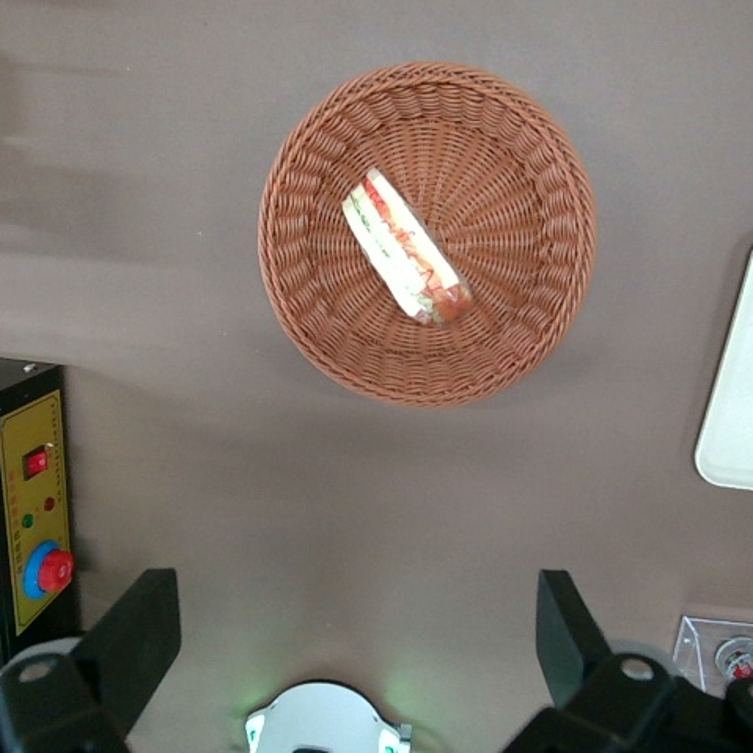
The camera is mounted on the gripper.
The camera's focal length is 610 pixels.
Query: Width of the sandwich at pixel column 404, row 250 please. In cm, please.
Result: The sandwich at pixel column 404, row 250: about 5.1cm.
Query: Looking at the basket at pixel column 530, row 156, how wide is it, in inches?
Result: I'd estimate 11.5in.
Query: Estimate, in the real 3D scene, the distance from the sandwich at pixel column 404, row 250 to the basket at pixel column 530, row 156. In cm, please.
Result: Estimated: 14.8cm.
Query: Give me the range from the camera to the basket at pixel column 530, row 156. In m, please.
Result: Around 0.528m.
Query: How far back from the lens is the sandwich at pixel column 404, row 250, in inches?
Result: Somewhere near 19.2in.
